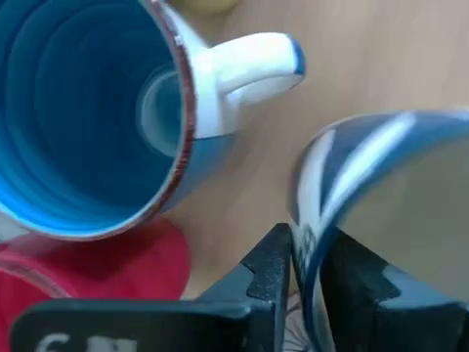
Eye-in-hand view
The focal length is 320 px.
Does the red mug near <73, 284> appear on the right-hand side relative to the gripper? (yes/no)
No.
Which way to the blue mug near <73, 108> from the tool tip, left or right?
left
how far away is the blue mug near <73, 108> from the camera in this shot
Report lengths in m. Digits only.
0.138
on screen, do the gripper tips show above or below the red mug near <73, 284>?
Above.
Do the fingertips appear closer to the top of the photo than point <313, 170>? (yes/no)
No.
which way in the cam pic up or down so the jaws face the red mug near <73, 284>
down
